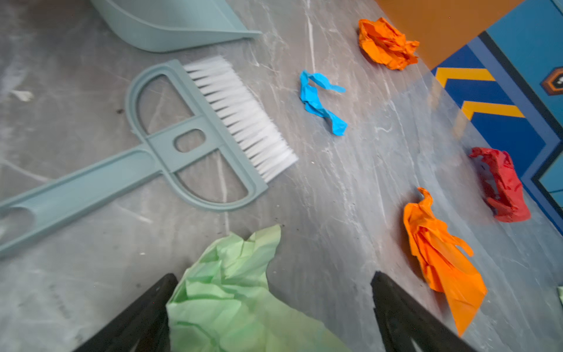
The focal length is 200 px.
Fingertips to the orange scrap @ (452, 276): how far? about 0.195 m
Fingertips to the dustpan @ (204, 21): how far? about 0.201 m
